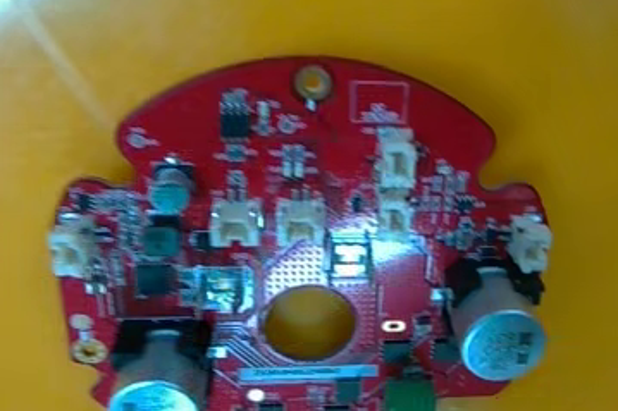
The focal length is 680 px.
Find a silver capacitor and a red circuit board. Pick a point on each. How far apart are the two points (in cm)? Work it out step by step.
Silver capacitor: at (494, 332), depth ≈ 12.0 cm
Red circuit board: at (334, 152), depth ≈ 11.9 cm
Gap across the image ≈ 4.3 cm
Depth gap = 12.0 − 11.9 = 0.1 cm
Straight-line distance = √(gap across the image² + depth gap²) = √(4.3² + 0.1²) = 4.3 cm
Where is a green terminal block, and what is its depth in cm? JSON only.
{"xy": [408, 408], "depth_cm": 13.6}
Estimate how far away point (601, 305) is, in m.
0.149
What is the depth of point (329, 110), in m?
0.116
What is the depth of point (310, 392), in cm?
14.1
